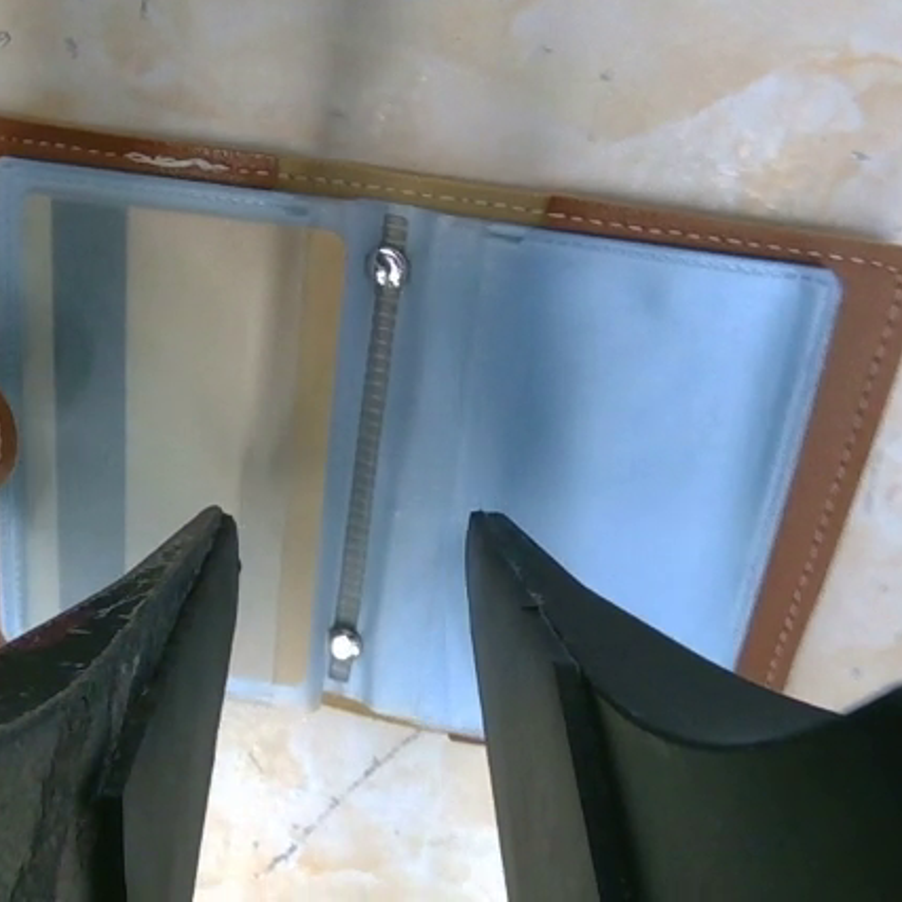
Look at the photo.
fingers to the card holder at x=412, y=396 forward along the gripper's axis: 1 in
the card holder at x=412, y=396 L/R of the gripper: right
